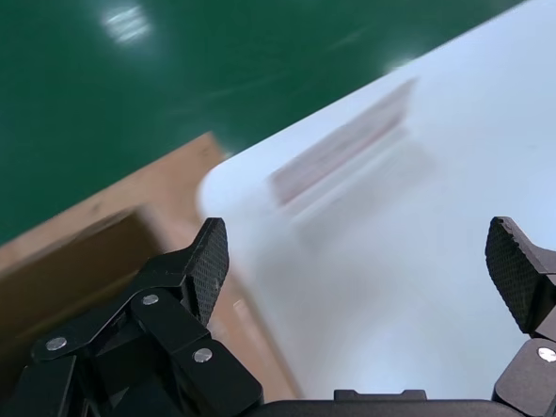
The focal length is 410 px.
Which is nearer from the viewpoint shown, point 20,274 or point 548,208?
point 20,274

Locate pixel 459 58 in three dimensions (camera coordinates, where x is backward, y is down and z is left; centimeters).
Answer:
(-51.6, -19.8, -24.0)

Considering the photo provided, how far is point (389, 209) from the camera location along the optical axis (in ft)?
1.596

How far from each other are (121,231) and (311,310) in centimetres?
23.0

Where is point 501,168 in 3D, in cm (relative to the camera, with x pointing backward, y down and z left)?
(-48.6, -5.1, -28.2)

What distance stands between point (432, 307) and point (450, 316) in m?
0.024

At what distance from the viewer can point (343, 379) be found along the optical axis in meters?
0.455

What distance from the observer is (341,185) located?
1.625 ft

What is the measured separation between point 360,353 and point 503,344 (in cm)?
16.9

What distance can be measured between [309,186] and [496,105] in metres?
0.266

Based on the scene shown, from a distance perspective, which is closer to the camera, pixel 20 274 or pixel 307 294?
pixel 20 274

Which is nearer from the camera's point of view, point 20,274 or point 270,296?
point 20,274

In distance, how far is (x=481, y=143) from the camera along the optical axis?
493 millimetres

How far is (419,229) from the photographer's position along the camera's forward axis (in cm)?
48.0

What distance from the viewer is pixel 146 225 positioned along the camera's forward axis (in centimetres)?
33.4

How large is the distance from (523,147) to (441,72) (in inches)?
5.61

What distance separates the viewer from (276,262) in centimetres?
48.3

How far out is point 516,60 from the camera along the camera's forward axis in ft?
1.677

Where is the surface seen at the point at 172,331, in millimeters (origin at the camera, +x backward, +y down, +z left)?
(-98, 29, 24)

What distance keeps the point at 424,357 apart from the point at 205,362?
433 mm

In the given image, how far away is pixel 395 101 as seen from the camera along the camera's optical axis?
456mm
